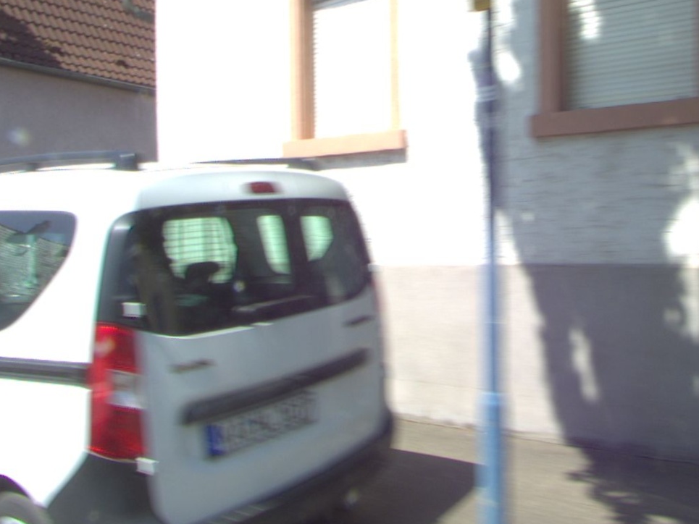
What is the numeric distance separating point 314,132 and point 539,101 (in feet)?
7.21

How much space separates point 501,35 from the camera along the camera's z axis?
8.81ft

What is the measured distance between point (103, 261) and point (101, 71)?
11857 mm

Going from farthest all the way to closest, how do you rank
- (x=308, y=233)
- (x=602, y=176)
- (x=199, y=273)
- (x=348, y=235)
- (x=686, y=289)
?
(x=602, y=176), (x=686, y=289), (x=348, y=235), (x=308, y=233), (x=199, y=273)

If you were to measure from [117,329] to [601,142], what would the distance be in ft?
10.4

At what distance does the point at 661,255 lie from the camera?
13.7ft

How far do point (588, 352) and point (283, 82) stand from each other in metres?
3.40

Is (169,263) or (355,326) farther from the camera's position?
(355,326)

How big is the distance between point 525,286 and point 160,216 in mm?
2695

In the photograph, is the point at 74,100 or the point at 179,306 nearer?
the point at 179,306

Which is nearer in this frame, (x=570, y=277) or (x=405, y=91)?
(x=570, y=277)

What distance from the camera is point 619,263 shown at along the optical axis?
4349mm

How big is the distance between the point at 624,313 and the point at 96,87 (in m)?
11.4

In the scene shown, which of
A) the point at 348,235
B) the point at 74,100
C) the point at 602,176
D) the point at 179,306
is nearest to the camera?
the point at 179,306

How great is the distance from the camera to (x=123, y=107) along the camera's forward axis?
13.7 metres

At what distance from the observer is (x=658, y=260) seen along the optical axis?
4186 mm

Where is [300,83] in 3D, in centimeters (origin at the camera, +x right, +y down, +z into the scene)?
(-39, -145, 607)

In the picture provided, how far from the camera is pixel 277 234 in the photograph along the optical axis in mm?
3028

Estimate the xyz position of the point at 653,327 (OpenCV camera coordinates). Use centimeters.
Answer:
(187, 40, 419)

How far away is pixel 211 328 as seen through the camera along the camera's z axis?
2674mm

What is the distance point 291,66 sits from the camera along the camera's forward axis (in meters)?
6.08

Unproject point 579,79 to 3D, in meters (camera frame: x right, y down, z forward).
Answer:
(1.56, -1.19, 4.62)

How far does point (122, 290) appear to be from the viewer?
2577 mm
